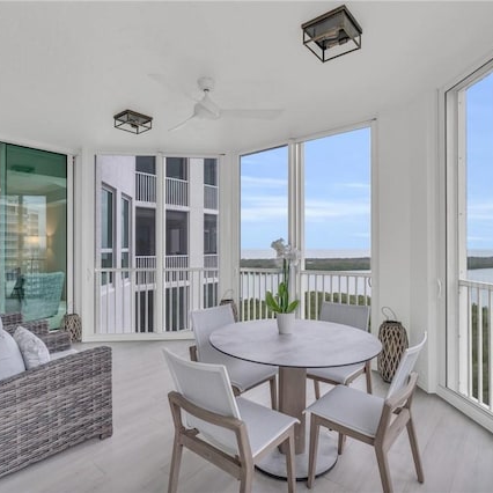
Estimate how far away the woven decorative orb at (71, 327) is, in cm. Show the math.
Edge pixels: (73, 312), (73, 342)
Actual size ≈ 38.8 cm
Size in pixels = 342 − 312 = 30 px
Focal length ≈ 340 px
Distance = focal length × actual size / size in pixels = 340 × 38.8 / 30 = 439.7 cm
